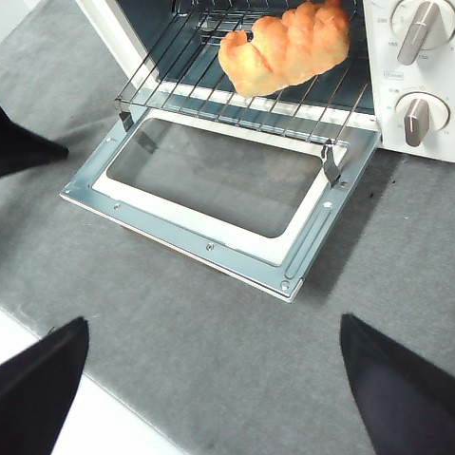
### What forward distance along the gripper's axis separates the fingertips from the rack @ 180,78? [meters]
0.42 m ahead.

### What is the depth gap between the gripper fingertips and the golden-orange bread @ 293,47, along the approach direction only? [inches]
10 in along the approach axis.

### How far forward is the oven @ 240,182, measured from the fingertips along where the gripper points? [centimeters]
32 cm from the fingertips.

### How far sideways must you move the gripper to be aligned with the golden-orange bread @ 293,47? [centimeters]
From here, 6 cm to the right.

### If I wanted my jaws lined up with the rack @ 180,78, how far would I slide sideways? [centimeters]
4 cm to the left, more or less.

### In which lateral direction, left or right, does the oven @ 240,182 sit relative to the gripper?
Hmm, right.

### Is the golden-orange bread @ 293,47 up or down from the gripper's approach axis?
Go up.

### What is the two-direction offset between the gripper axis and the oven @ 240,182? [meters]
The gripper should go 0.03 m to the right and 0.04 m down.

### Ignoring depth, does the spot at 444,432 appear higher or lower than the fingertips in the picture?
The spot at 444,432 is lower in the picture.

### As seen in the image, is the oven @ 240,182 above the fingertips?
Yes.

